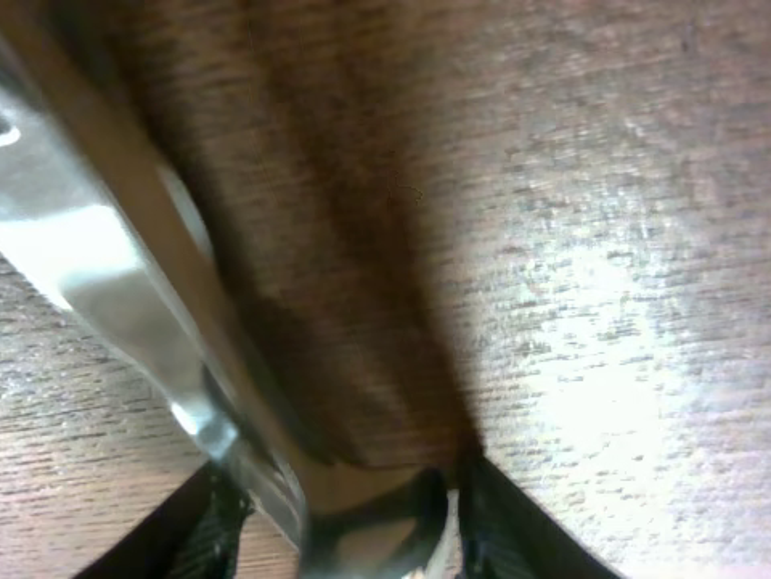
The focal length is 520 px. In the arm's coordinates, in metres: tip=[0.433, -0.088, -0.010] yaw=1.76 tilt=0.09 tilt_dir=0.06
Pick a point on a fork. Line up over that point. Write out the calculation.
Fork: pixel (5, 131)
Spot straight below the gripper: (344, 479)
Gap right in the image ~ -0.040 m
Gap up in the image ~ 0.064 m
Image right, in the arm's axes = (cos(yaw), sin(yaw)) = (cos(1.76), sin(1.76)) = (-0.188, 0.982)
Image up, in the arm's axes = (-sin(yaw), cos(yaw)) = (-0.982, -0.188)
Move = gap right * image right + gap up * image up = -0.040 * (-0.188, 0.982) + 0.064 * (-0.982, -0.188) = (-0.055, -0.051) m
Target = tip + move = (0.433, -0.088) + (-0.055, -0.051) = (0.378, -0.139) m
Distance to move = sqrt((-0.055)**2 + (-0.051)**2) = 0.075 m
Lined up before the move (within 0.02 m)? 0.075 >= 0.02, so no
